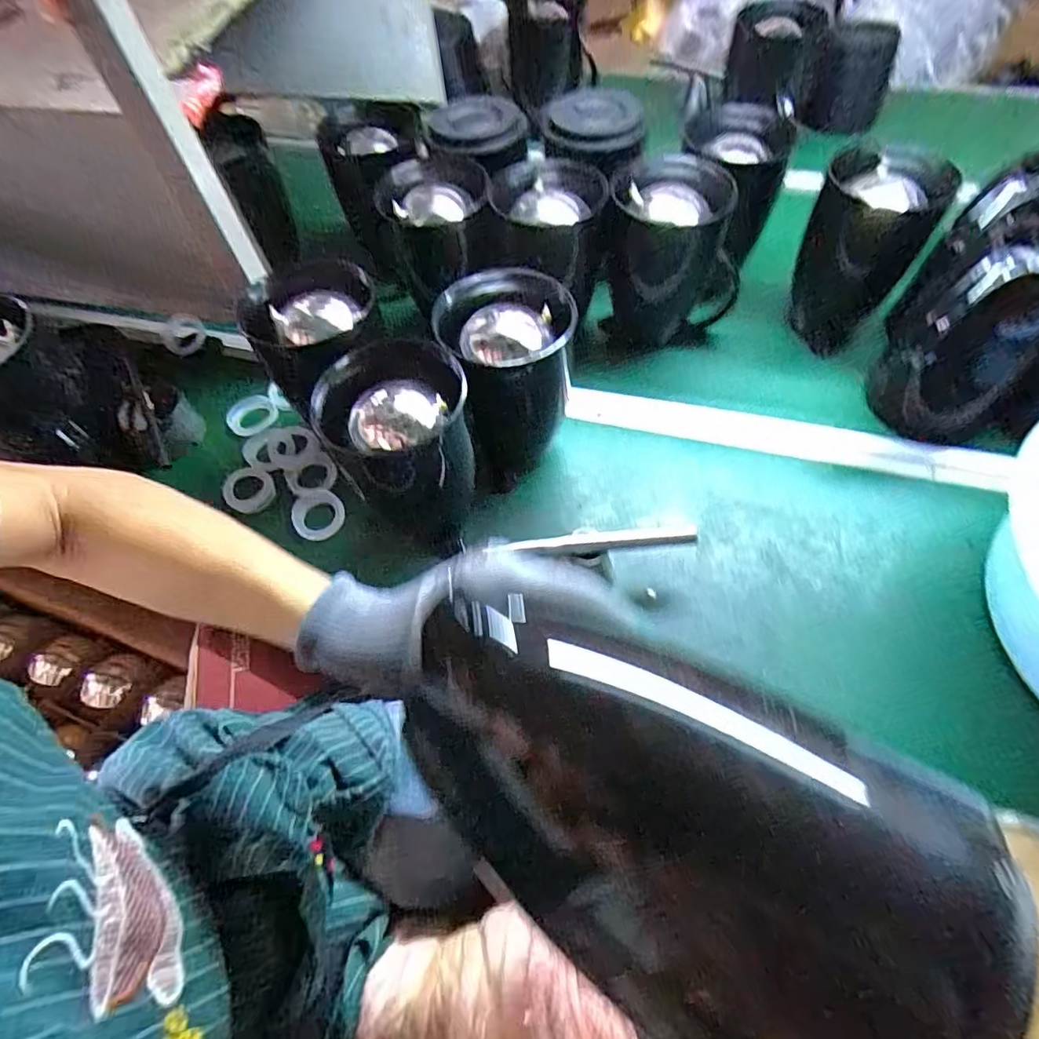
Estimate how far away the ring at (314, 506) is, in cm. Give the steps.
Edges: (290, 516), (345, 516)
True size ≈ 6.2 cm
Apparent size = 345 - 290 = 55 px
Focal length ≈ 560 px
Distance from the camera = focal length × true size / apparent size = 560 × 6.2 / 55 = 63.1 cm
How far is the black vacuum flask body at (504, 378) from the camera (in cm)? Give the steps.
Edges: (504, 269), (504, 492)
True size ≈ 23.1 cm
Apparent size = 492 - 269 = 223 px
Distance from the camera = focal length × true size / apparent size = 560 × 23.1 / 223 = 58.0 cm
